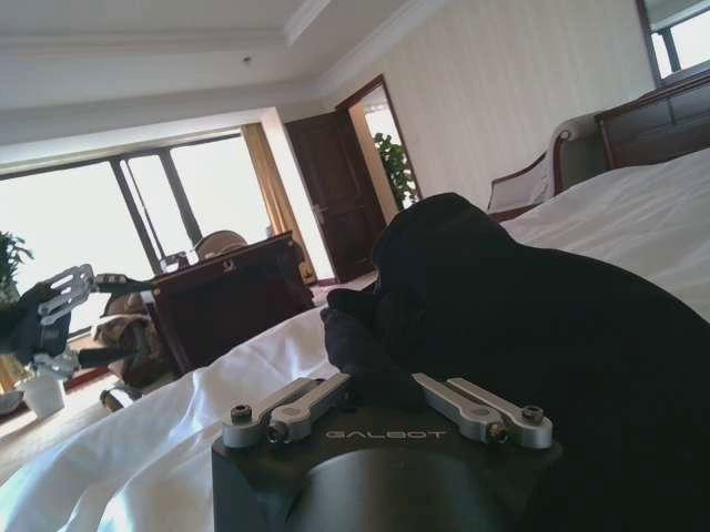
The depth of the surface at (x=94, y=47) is 3.10 metres.
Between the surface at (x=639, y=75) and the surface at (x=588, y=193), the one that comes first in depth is the surface at (x=588, y=193).
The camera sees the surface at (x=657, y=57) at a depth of 2.80 metres.
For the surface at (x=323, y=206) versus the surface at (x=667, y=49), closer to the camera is the surface at (x=667, y=49).
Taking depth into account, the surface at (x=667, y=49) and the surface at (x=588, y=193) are 2.35 metres apart.
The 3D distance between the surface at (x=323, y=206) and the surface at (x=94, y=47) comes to 2.69 metres.
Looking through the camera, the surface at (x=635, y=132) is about 2.68 metres away.
